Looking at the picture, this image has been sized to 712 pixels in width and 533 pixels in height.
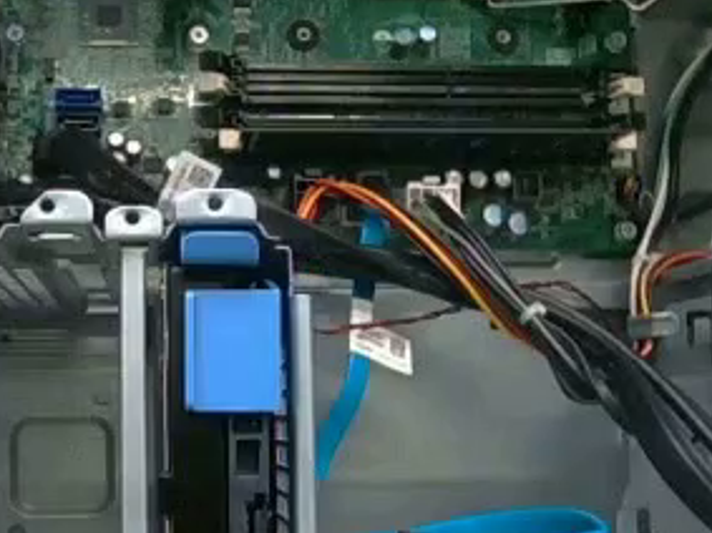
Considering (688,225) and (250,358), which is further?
(688,225)

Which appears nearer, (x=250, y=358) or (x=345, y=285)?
(x=250, y=358)

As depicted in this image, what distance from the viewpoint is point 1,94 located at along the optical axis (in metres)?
0.35

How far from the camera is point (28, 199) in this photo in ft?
1.02

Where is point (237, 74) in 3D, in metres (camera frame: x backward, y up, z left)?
(-0.353, 0.067, 0.042)

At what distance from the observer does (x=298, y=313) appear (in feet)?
0.74

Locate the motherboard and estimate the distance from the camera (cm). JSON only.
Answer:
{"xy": [285, 18], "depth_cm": 37.5}

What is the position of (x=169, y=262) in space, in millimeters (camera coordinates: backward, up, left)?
(-218, 1, 41)

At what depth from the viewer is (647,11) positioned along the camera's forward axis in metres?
0.41

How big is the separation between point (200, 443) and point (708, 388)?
0.598 feet

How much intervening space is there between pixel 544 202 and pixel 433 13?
0.267ft

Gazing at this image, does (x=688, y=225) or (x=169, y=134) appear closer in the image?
(x=169, y=134)

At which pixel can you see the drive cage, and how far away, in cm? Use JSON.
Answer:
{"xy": [137, 473], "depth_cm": 20.7}

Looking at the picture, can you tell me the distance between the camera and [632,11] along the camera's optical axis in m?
0.41

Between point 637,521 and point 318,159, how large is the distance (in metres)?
0.16

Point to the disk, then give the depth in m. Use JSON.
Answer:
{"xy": [235, 348], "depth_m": 0.212}

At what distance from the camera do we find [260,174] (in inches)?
14.20

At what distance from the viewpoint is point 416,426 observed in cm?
38.1

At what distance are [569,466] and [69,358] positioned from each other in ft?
0.63

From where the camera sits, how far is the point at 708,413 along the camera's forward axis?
1.038 feet
